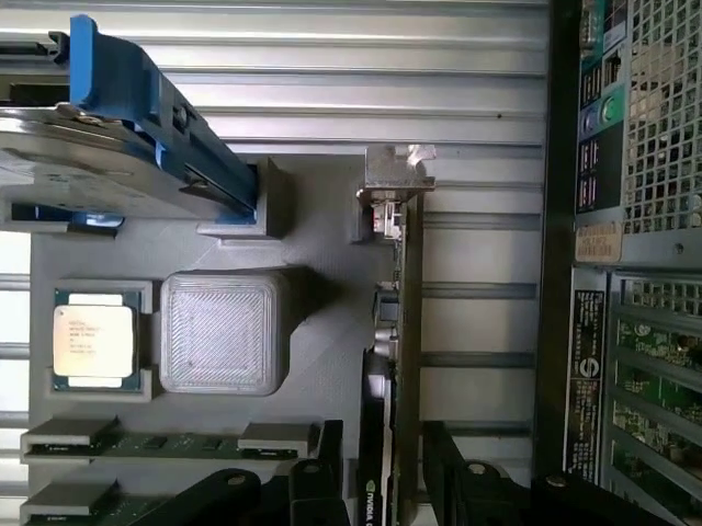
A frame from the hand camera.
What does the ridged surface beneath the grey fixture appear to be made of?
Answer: The ridged surface appears to be made of metal.
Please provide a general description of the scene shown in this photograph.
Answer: The photograph looks down on computer components held in a grey fixture, including a processor, green circuit boards and a card bearing the NVIDIA name. The fixture rests on a ridged metallic surface, and a computer chassis with ports and perforated panels stands along the right side. Black gripper fingers are visible at the bottom edge.
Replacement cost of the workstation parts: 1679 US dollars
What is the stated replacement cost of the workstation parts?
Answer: The stated replacement cost is 1679 US dollars.
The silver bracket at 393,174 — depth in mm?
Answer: 114
